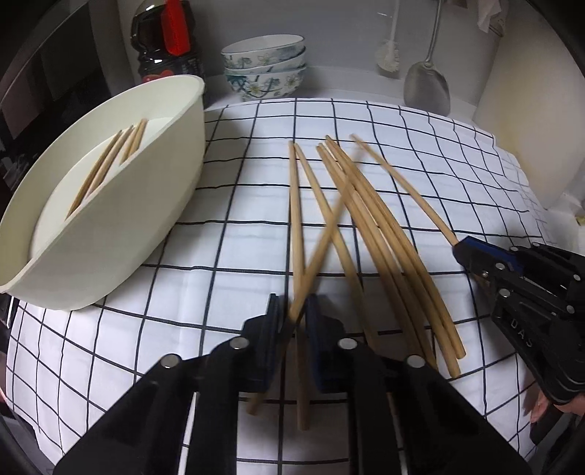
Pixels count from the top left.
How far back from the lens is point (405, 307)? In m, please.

About 0.126 meters.

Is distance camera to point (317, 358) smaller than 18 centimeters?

Yep

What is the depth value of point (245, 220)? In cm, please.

Roughly 16.2 centimeters from the viewpoint.

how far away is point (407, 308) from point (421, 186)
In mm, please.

About 126 millimeters apart.

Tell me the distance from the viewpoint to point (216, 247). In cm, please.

It's 15.0 centimeters away.

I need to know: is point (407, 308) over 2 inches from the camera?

Yep

